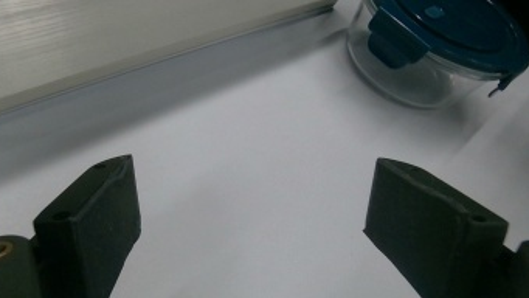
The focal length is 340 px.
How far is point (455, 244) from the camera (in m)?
0.077
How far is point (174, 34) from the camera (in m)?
0.258
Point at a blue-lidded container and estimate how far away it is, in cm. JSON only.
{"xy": [430, 47], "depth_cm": 24.4}
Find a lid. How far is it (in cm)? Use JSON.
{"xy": [464, 30], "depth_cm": 26.3}
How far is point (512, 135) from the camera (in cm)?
33.7
